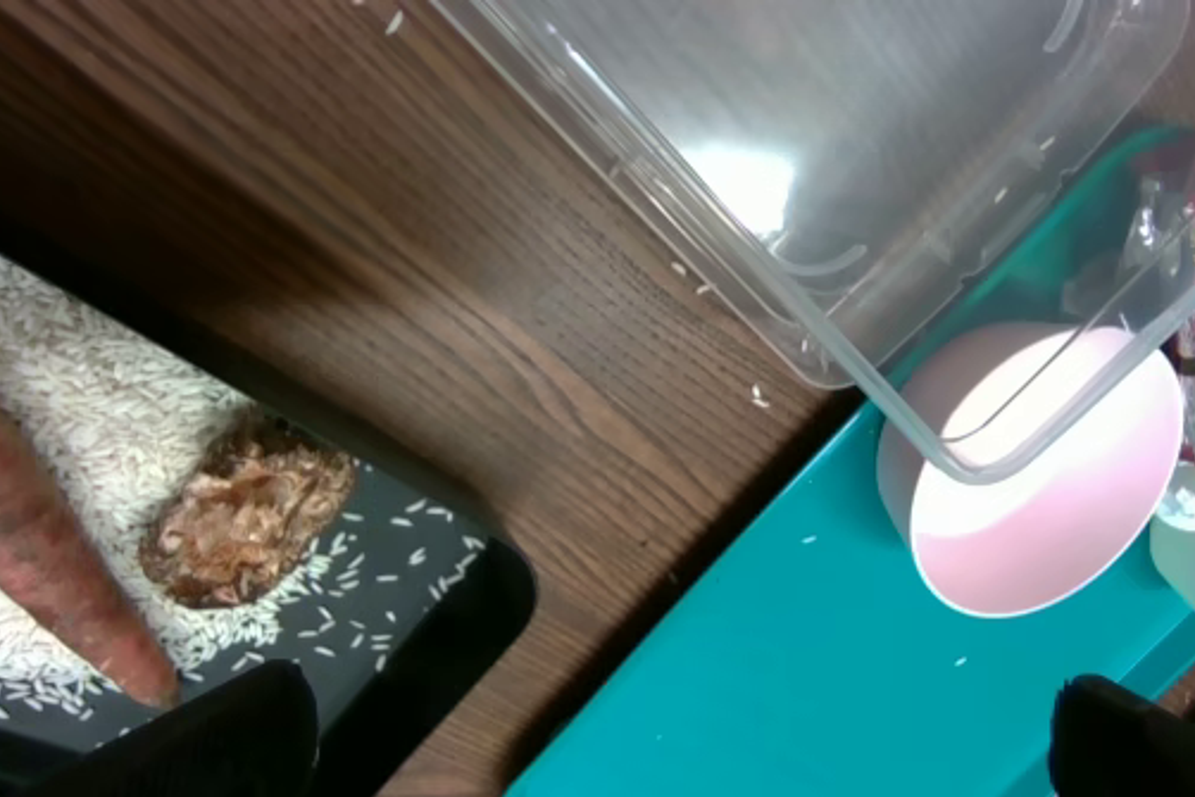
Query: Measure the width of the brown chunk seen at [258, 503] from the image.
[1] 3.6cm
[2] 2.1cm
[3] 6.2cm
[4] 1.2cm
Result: [1] 3.6cm
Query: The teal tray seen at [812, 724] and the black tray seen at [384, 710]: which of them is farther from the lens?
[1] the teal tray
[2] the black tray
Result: [1] the teal tray
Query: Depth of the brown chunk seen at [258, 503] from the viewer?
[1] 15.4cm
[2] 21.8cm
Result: [2] 21.8cm
